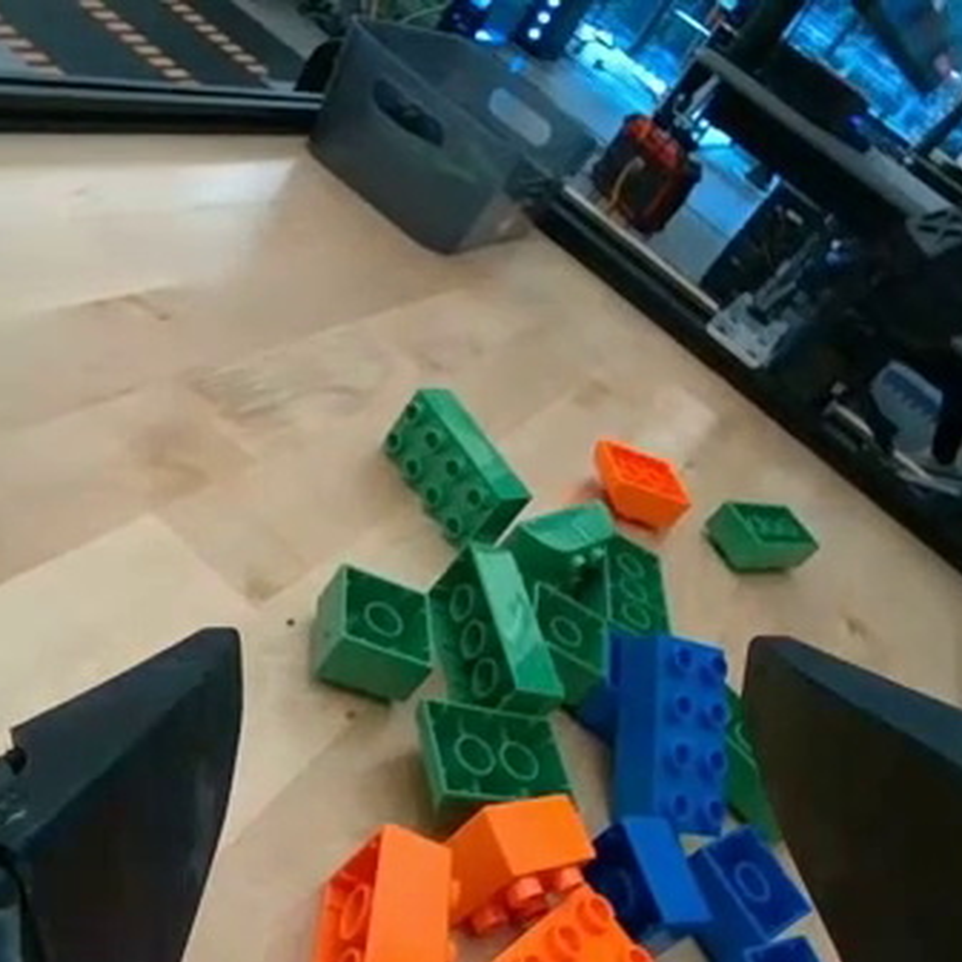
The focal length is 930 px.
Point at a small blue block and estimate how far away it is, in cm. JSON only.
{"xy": [754, 897], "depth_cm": 28.8}
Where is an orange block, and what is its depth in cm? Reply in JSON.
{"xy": [385, 946], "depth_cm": 20.2}
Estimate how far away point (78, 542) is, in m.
0.280
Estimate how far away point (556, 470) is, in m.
0.477
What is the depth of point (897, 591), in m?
0.607
